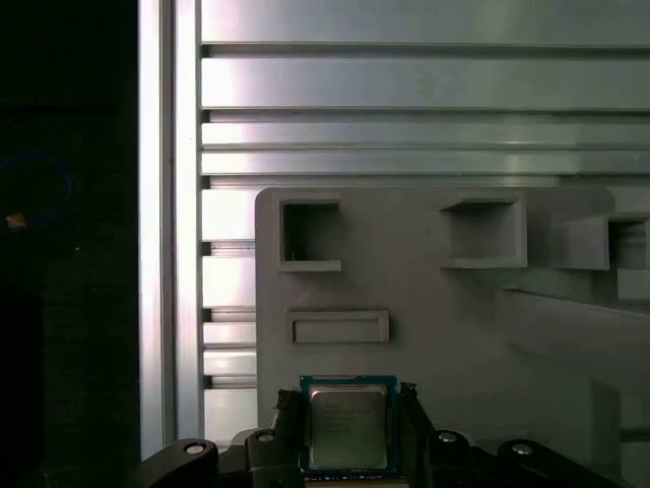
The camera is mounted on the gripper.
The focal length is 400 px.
- I need to know: is the spot at pixel (358, 267) over 50 centimetres from the camera? Write 1 for yes and 0 for no.
- 0
- Based on this photo, what's the distance between the spot at pixel (48, 41) and the spot at pixel (1, 245) (cm)? A rough figure will do. Say it as you would aloud.
- Fifty-seven centimetres.
- How much further away from here is the spot at pixel (48, 41) than the spot at pixel (429, 430) (cm)? A rough figure will do. Say it as you would aloud.
- Ninety-six centimetres.
- What is the direct line distance between the spot at pixel (429, 430) and the spot at pixel (321, 159) (cm)? A rough figure will do. Say it as you would aloud.
- Seventeen centimetres.
- Answer this for the image: the spot at pixel (1, 245) closer to the camera than the spot at pixel (587, 186)? Write 1 for yes and 0 for no.
- 0
- Find the distance between the spot at pixel (587, 186) and the spot at pixel (462, 375). [cm] A rough figure will do. Say it as you would aloud.
- Fourteen centimetres.
- depth from camera for the spot at pixel (462, 375)
[cm] A rough figure will do. Say it as you would aloud.
- Twenty-four centimetres.
- What is the depth value of the spot at pixel (321, 159) (cm)? A rough figure will do. Say it as you would aloud.
- Twenty-four centimetres.
